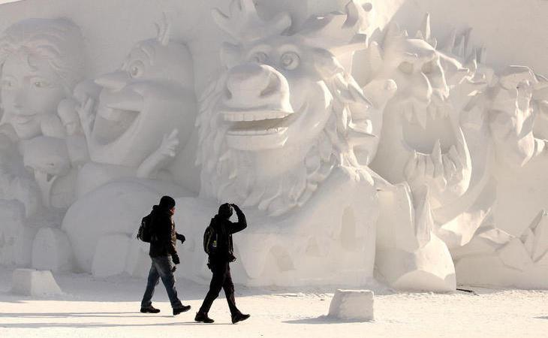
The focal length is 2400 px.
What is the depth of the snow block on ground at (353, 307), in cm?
1643.7
